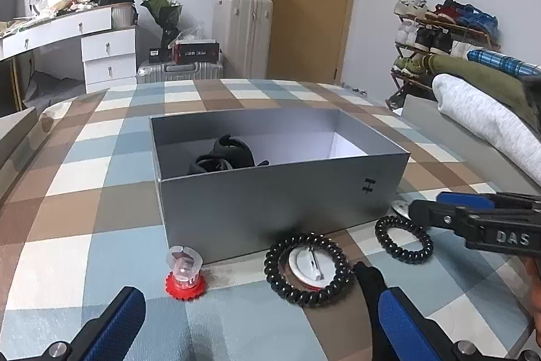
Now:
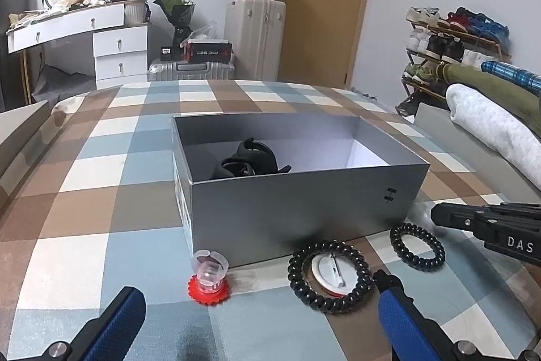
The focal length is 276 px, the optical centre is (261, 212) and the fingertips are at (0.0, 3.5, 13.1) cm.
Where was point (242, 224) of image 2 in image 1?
[216, 219]
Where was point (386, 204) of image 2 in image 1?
[366, 195]
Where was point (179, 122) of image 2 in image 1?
[155, 122]
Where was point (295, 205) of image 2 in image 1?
[273, 199]
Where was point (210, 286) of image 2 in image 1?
[186, 281]
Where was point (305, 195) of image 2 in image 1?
[283, 188]
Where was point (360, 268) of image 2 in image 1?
[338, 260]
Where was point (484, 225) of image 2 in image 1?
[465, 222]
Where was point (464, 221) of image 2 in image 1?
[443, 218]
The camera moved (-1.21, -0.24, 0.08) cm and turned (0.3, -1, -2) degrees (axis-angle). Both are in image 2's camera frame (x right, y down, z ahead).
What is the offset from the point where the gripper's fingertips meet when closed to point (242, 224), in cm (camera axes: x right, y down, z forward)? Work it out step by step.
Match in image 1: (216, 219)
Lens distortion: small
Without the rotation = (216, 219) rotated by (-0.3, 1, 2) degrees = (221, 219)
Shift in x = 221 - 242 = -21 px
Pixels from centre = 221 - 261 = -40 px
Depth = (focal length × move right - pixels from centre × move ahead) / shift = (276 × (-1.21) - (-40) × 0.08) / (-21) = (-333.96 - (-3.2)) / (-21) = -330.76 / (-21) = 15.8 cm
Right of the camera = (x - centre x) × depth / focal length = (242 - 261) × 15.8 / 276 = -1.1 cm
Down from the camera = (y - centre y) × depth / focal length = (224 - 212) × 15.8 / 276 = 0.7 cm
From the fingertips = (right, down, depth) - fingertips = (-1.1, 0.7, 15.8) - (0.0, 3.5, 13.1) = (-1.1, -2.8, 2.7) cm
Would closing now pinch that exact spot? no
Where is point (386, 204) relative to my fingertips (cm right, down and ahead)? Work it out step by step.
Match in image 1: (366, 195)
Lens distortion: too large to triangulate
Depth ≈ 19.5 cm
Right of the camera ≈ 9.6 cm
Down from the camera ≈ -0.6 cm
From the fingertips = (right, down, depth) - fingertips = (9.6, -0.6, 19.5) - (0.0, 3.5, 13.1) = (9.6, -4.1, 6.4) cm
Would closing now pinch that exact spot? no
